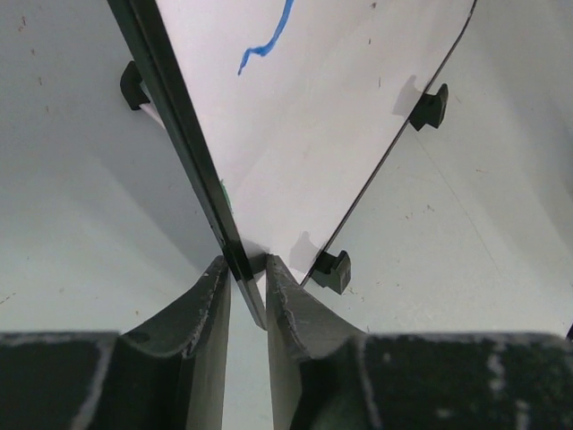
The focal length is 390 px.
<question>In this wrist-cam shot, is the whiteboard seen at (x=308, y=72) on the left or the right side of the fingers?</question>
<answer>right</answer>
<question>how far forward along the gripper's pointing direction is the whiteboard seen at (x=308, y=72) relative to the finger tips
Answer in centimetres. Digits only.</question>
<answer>3.8</answer>
